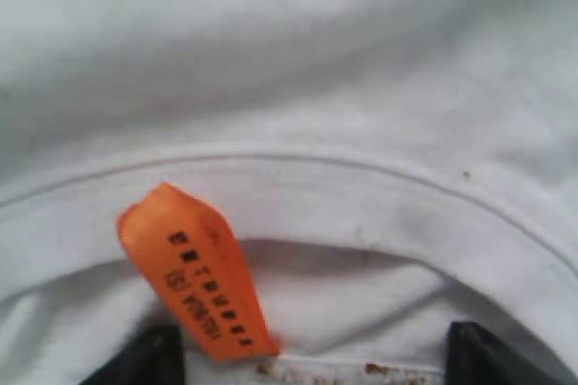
To slide the ribbed collar toward the centre of the photo, which side of it should you push on, left or right? Answer: right
A hand reaching in from which edge of the photo is more likely to knock the ribbed collar, right or left? Answer: right
